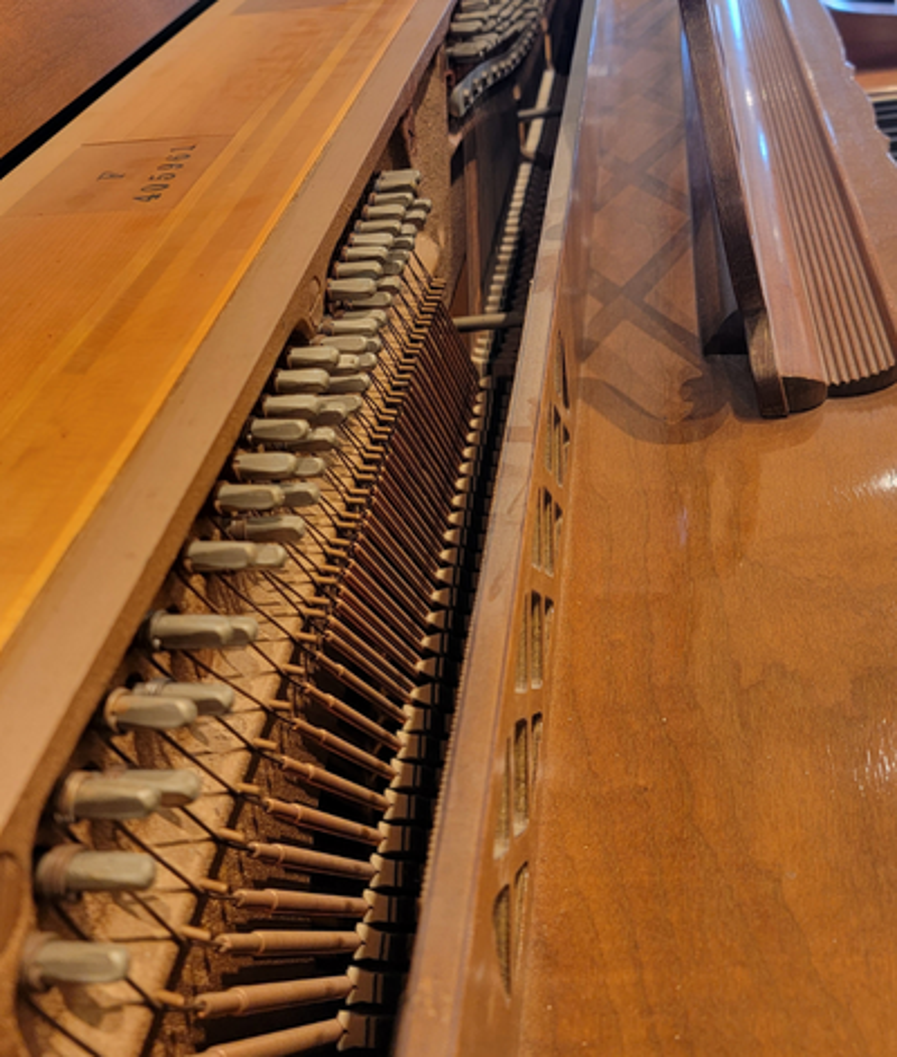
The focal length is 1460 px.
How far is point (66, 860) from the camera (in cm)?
39.6
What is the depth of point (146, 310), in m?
0.520
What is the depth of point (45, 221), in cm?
58.4
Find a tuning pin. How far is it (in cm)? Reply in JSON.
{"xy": [90, 871], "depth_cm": 39.1}
